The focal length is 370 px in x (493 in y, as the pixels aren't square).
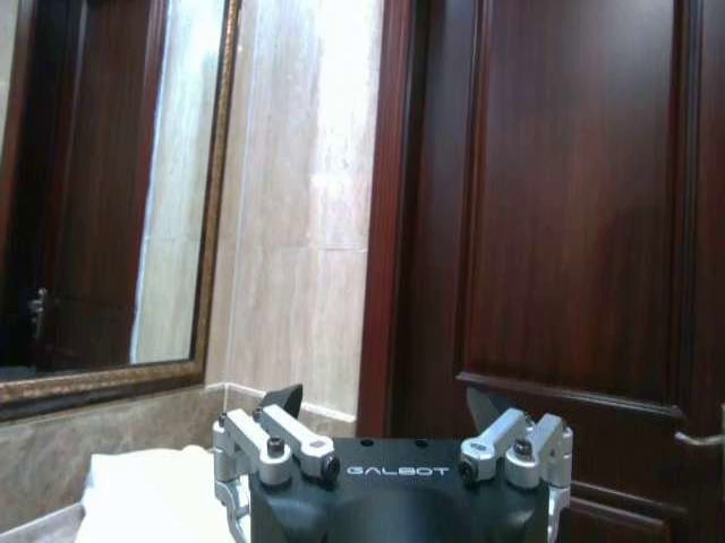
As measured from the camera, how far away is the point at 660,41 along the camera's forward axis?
0.746 metres

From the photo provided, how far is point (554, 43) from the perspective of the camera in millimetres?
819

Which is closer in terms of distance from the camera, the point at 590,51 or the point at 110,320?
the point at 590,51

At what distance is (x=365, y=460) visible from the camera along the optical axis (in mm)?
125

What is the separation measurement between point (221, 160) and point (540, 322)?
783mm

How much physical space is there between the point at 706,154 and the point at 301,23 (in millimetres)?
916

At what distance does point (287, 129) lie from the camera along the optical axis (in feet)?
3.087

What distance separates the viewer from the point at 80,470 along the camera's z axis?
2.006 ft

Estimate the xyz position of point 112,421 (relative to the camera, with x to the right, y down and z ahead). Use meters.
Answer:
(-0.466, 0.201, 0.655)

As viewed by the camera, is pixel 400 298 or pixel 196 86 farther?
pixel 196 86

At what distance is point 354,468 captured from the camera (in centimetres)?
12.2

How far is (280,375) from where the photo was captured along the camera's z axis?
2.878 feet

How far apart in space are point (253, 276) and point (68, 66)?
1.115 m

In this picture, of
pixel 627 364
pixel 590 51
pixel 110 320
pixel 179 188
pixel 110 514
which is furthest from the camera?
pixel 110 320

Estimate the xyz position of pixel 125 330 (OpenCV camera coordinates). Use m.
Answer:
(-0.708, 0.125, 1.049)

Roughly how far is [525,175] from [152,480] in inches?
32.92

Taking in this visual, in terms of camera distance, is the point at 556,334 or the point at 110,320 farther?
the point at 110,320

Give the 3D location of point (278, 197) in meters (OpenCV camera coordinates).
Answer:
(-0.233, -0.145, 0.930)

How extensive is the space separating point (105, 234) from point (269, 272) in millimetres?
721

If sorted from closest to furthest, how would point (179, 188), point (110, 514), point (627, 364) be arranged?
point (110, 514), point (627, 364), point (179, 188)

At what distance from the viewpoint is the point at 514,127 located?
0.834m

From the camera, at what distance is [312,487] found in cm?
11.8

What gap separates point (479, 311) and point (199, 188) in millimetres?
784
